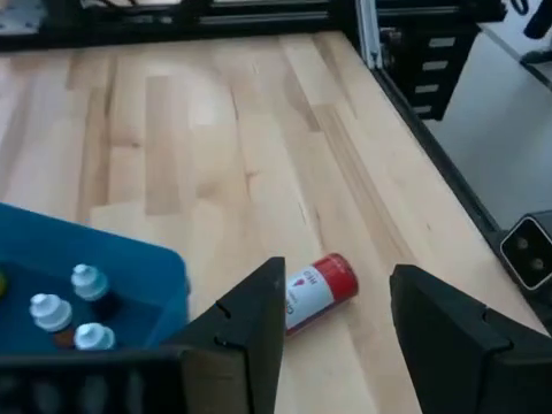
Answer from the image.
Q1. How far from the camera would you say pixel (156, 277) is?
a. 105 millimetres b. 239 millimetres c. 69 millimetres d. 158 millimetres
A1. b. 239 millimetres

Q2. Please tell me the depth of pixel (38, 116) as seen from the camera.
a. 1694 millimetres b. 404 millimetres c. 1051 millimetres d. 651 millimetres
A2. b. 404 millimetres

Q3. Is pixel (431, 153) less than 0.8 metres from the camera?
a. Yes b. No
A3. a. Yes

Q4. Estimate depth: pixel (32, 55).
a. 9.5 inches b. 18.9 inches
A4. b. 18.9 inches

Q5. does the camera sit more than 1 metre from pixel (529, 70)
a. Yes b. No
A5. a. Yes

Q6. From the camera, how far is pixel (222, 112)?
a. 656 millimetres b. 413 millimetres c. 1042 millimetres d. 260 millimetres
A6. b. 413 millimetres

